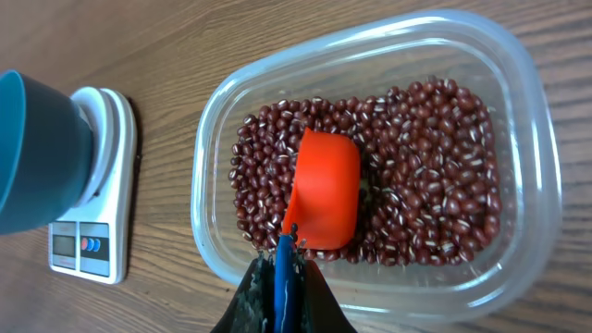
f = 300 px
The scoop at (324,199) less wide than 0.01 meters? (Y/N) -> N
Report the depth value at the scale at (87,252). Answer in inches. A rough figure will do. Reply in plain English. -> Along the camera's viewing axis, the scale at (87,252) is 13 inches out.
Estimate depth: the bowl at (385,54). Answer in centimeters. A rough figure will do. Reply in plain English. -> Measured from the camera, the bowl at (385,54) is 13 centimeters away.
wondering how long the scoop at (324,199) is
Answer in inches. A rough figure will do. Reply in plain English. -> At full length, the scoop at (324,199) measures close to 2 inches.
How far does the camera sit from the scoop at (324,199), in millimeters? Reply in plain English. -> The estimated depth of the scoop at (324,199) from the camera is 136 millimeters.
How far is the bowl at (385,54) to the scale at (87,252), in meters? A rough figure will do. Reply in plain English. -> Measured in 3D, the distance from the bowl at (385,54) to the scale at (87,252) is 0.36 meters.
